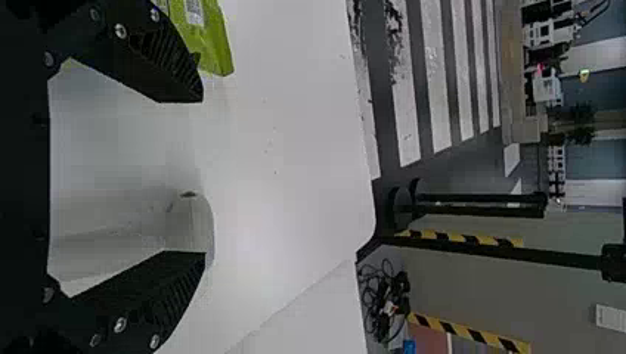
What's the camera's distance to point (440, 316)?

224.1 cm

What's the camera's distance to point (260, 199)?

38.7 cm

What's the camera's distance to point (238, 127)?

36.3 cm

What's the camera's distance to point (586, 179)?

1125.7 cm

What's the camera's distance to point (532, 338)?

190.4 cm

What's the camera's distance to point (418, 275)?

230.2 cm

